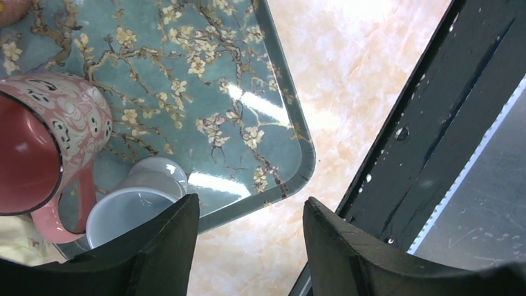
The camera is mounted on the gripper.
**If a plan requires the pink mug @ (28, 107) to be left of the gripper in the camera view, is that requirement met?**
yes

**Hit the blossom-patterned tray @ (181, 58) from its left side, as seen in the image: would it move toward the picture's middle?**
yes

**Which side border of the image, right or left, has more space between it and the pink mug @ (28, 107)?**
right

